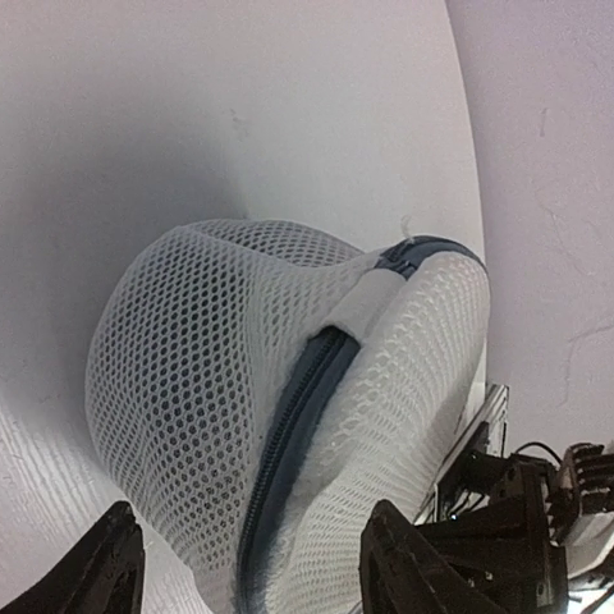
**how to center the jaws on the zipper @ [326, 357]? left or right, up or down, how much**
Before approaching the zipper @ [326, 357], the arm must first move 17 mm to the right and 31 mm up.

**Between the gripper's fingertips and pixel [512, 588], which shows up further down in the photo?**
Pixel [512, 588] is further down in the photo.

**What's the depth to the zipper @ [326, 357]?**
The distance from the camera to the zipper @ [326, 357] is 104 mm.

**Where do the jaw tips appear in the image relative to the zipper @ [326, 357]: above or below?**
The jaw tips appear below the zipper @ [326, 357] in the image.

